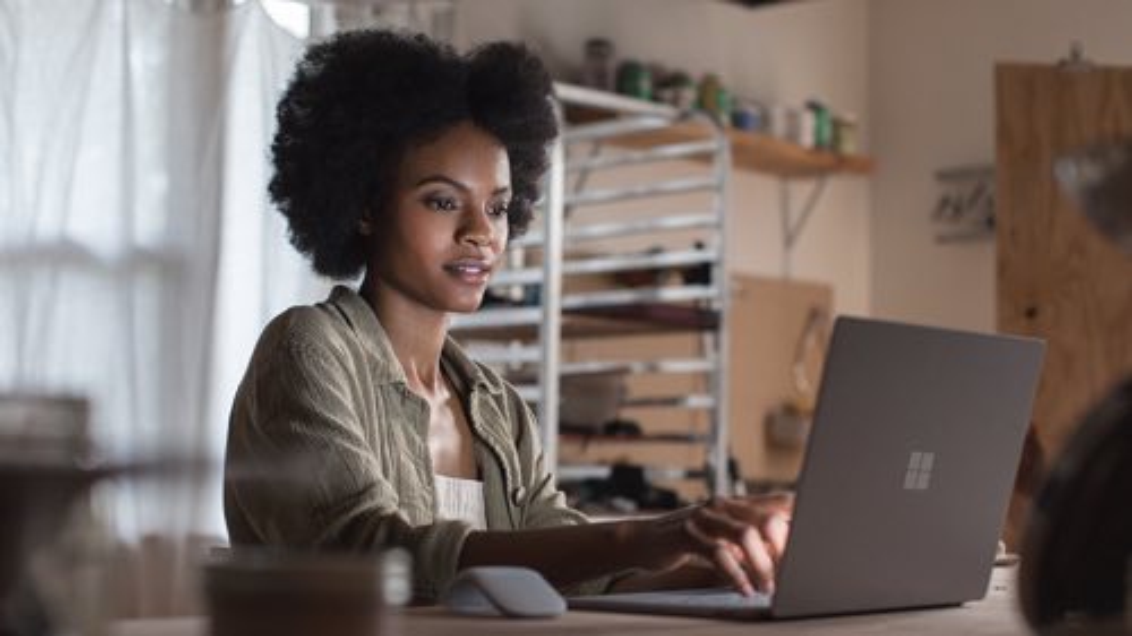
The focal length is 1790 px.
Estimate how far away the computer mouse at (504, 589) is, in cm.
133.6
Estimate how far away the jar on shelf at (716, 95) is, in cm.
527.3
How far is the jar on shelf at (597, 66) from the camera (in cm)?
501.2
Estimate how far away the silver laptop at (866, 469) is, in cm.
141.4
